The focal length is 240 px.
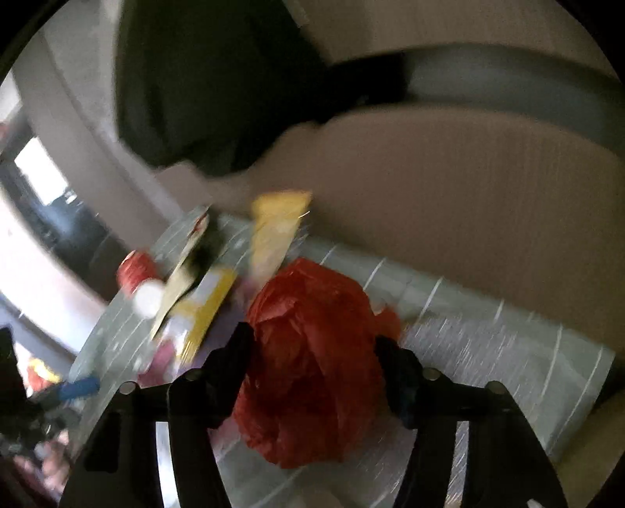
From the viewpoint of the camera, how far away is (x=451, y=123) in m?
0.07

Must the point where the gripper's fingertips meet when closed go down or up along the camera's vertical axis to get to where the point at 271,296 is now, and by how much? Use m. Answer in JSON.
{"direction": "up", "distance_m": 0.022}

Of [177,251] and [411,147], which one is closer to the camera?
[411,147]

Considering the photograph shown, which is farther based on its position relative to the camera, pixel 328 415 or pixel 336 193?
pixel 336 193

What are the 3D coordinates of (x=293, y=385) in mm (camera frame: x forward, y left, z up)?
(89, 7, -49)

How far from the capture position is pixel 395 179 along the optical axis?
109mm

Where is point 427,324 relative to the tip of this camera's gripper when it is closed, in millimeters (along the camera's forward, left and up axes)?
(6, -73, -2)

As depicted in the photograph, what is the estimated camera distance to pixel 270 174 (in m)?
0.18

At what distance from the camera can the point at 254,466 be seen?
0.378 ft

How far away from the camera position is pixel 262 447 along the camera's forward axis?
0.274 feet

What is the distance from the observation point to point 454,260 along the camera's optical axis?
0.395ft

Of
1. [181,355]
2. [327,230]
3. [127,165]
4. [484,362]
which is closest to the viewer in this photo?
[484,362]

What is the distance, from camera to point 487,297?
119mm

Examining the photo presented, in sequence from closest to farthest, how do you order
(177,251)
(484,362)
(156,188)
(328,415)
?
(328,415) < (484,362) < (177,251) < (156,188)

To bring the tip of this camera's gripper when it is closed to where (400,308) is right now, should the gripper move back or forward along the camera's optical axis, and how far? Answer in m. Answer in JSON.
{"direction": "forward", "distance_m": 0.022}

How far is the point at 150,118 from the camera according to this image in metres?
0.18

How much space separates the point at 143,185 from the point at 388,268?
795mm

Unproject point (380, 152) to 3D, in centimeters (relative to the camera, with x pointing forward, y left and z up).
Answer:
(10.2, -3.3, 5.2)

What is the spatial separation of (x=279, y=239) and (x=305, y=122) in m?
0.09

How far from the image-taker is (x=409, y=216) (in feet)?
0.40

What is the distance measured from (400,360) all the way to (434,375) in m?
0.01

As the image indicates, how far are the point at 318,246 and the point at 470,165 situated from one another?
0.519ft

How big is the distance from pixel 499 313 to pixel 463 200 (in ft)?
0.27

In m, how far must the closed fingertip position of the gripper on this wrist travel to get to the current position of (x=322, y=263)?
0.09

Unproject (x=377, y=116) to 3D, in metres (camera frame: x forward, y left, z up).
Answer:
(0.090, -0.030, 0.066)

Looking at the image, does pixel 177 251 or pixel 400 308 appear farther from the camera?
pixel 177 251
